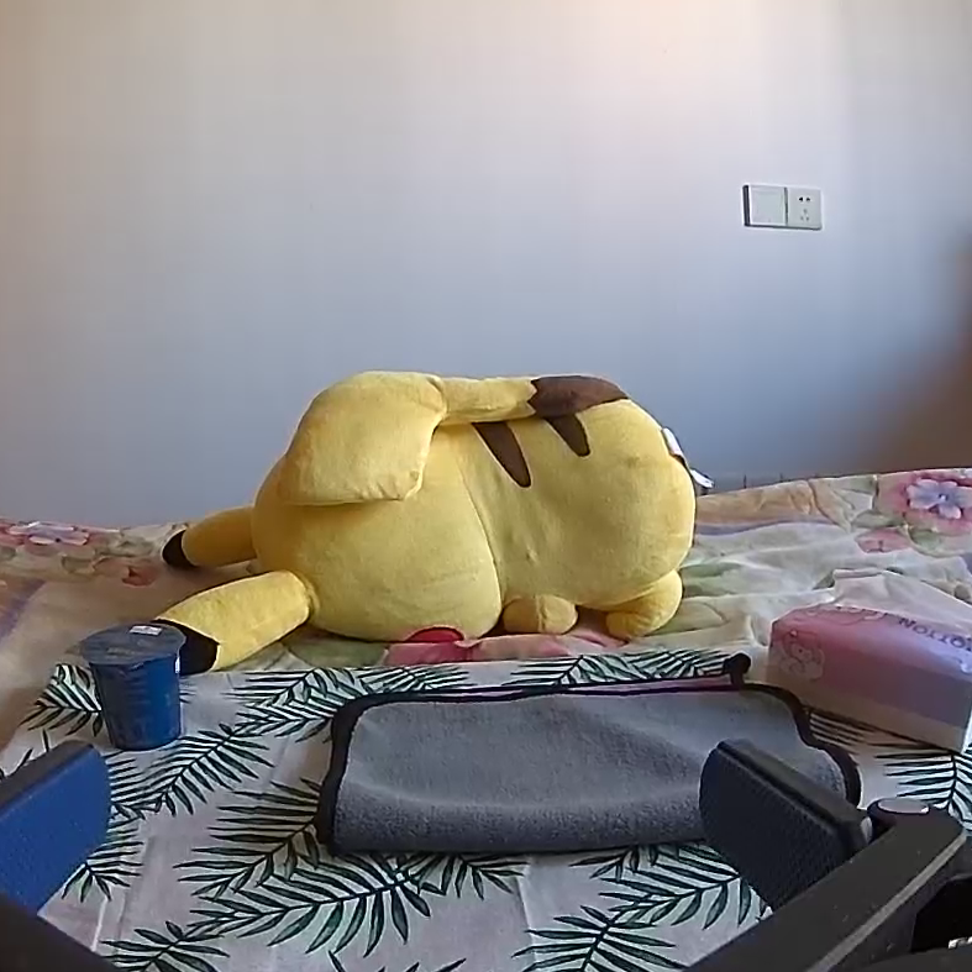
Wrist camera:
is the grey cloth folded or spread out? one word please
folded
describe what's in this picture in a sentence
a big yellow plush toy lies on its side on a floral sheet against a pale wall, with a few items on a leaf-print cloth in front of it and gripper jaws at the bottom edges.
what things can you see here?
a yellow plush toy, a blue cup, a grey cloth, a pink pack, a leaf-print cloth, a floral sheet and a wall socket.
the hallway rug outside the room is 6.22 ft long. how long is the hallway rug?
6.22 ft long
